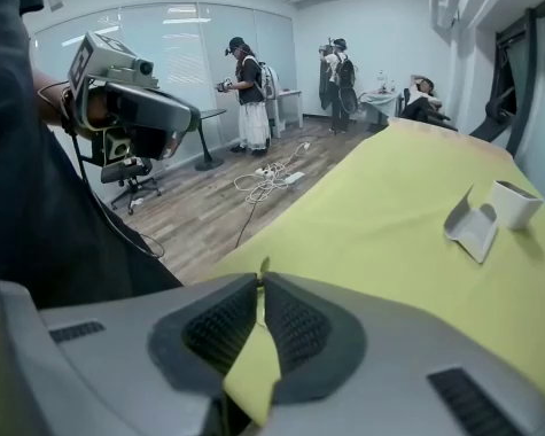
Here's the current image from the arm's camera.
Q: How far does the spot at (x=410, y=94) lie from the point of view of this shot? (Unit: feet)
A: 6.1 ft
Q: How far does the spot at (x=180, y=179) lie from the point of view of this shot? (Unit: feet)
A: 6.4 ft
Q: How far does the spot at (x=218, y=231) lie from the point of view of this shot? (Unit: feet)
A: 4.4 ft
